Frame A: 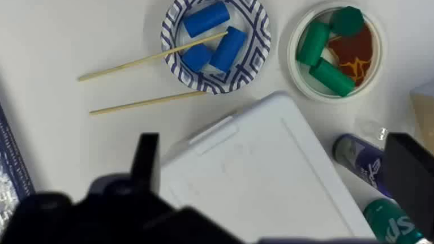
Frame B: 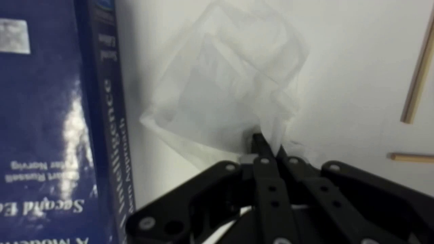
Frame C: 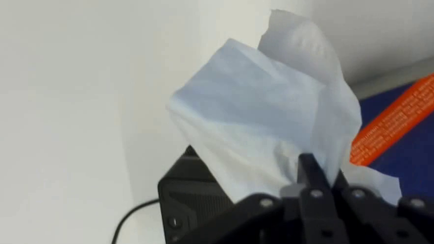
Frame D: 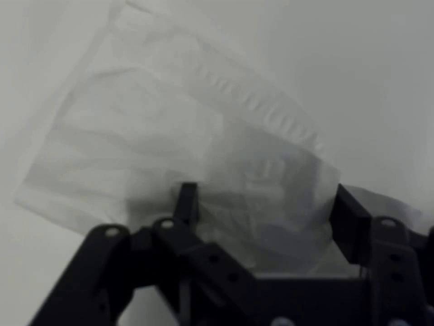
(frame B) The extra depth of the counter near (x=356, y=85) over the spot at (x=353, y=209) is nine centimetres.
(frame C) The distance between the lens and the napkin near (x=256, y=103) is seventeen centimetres.
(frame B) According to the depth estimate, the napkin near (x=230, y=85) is seventeen centimetres from the camera.
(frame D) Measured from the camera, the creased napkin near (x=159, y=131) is seventeen centimetres away.
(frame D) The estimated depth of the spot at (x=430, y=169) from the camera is twenty centimetres.
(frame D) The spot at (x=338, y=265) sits eighteen centimetres from the camera.
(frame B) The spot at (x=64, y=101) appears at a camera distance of twelve centimetres.
